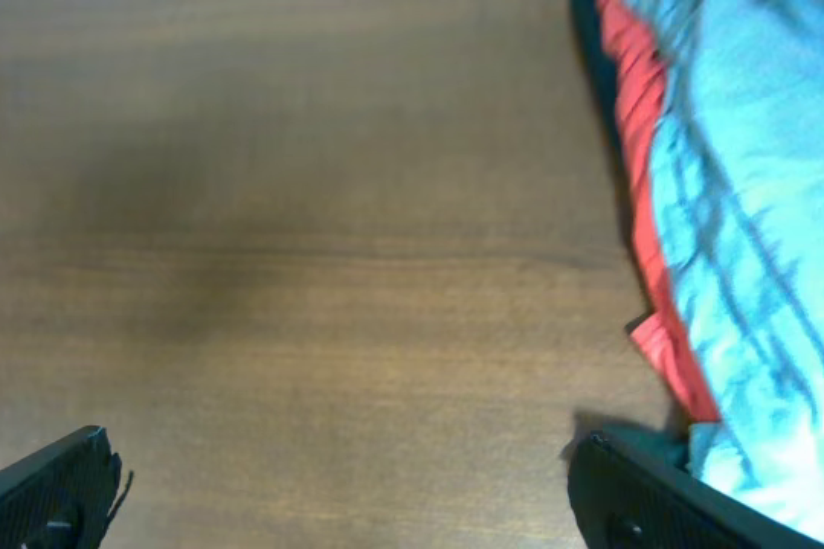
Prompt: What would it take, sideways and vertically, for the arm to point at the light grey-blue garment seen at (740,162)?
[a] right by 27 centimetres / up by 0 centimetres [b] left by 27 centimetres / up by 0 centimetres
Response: a

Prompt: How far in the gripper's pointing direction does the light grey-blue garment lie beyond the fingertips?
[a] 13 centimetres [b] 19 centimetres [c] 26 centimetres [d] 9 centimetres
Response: c

